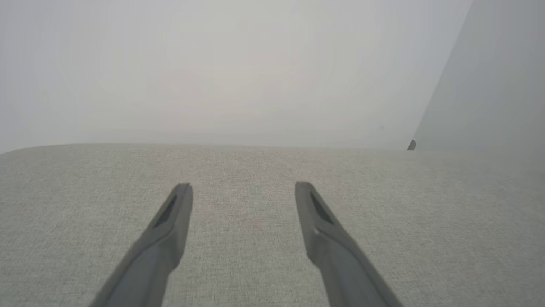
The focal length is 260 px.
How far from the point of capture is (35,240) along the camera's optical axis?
0.20 m

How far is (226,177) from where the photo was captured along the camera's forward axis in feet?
1.02

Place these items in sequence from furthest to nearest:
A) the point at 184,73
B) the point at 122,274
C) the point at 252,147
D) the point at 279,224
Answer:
the point at 184,73
the point at 252,147
the point at 279,224
the point at 122,274

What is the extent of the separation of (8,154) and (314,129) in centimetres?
59.4

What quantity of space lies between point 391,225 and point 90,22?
591 mm

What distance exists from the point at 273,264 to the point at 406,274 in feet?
0.36

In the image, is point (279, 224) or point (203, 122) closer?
point (279, 224)

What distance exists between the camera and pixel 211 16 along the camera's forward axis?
48.5cm

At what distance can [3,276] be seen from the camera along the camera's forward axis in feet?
0.57

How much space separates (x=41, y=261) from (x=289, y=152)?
0.993 feet

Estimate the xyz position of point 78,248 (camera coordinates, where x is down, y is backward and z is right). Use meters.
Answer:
(0.080, -0.203, -0.163)

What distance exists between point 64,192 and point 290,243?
0.803 feet

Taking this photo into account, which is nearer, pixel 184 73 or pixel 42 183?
pixel 42 183

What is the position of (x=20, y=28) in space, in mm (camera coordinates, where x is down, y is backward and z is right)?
(-239, -432, -481)

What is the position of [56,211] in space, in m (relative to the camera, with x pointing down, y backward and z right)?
(0.058, -0.235, -0.213)

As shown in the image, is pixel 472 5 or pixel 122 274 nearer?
pixel 122 274

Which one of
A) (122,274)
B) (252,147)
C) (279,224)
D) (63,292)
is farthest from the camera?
(252,147)

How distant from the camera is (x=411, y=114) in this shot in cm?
69.2

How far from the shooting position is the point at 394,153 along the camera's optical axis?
42.8cm

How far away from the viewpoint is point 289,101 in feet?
2.01

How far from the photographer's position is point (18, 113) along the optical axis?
0.52 m

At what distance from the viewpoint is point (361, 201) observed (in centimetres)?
29.7

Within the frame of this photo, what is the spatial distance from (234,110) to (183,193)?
20.64 inches
